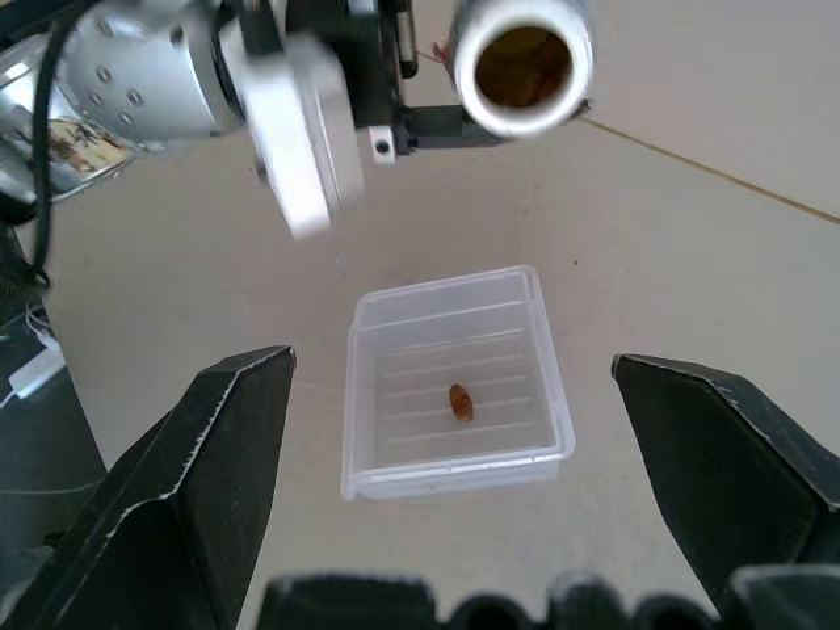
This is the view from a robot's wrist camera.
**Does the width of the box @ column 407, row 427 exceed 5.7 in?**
No

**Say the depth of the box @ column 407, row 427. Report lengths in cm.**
Its depth is about 26.9 cm.

